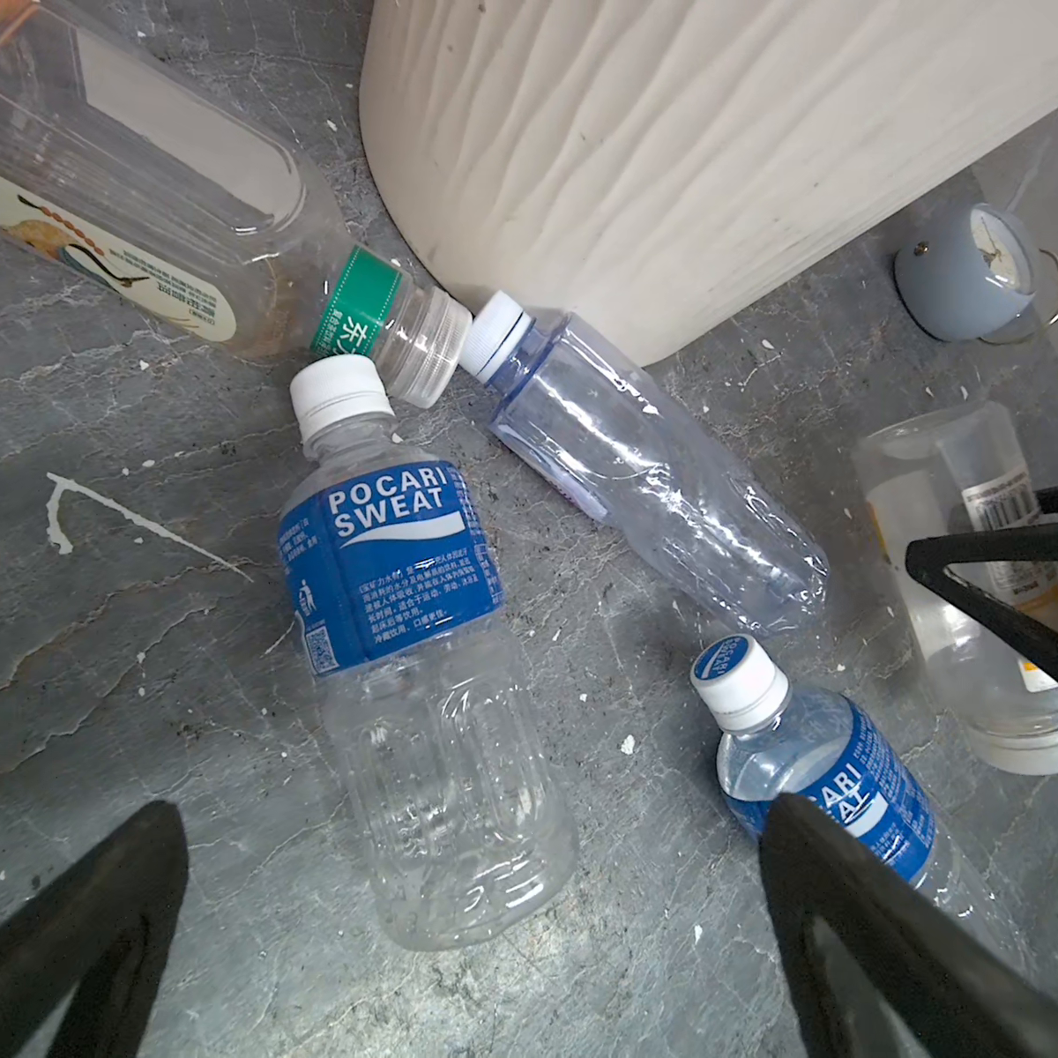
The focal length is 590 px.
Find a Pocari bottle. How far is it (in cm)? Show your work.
Pixel: (415, 655)
Edges: (315, 675), (503, 619)
Size in pixels = sqrt((503 - 315)^2 + (675 - 619)^2) = 196 px
True size: about 5.6 cm
Distance from the camera = focal length * true size / size in pixels = 590 * 5.6 / 196 = 16.9 cm
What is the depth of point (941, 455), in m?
0.254
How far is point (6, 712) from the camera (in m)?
0.169
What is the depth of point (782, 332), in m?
0.371
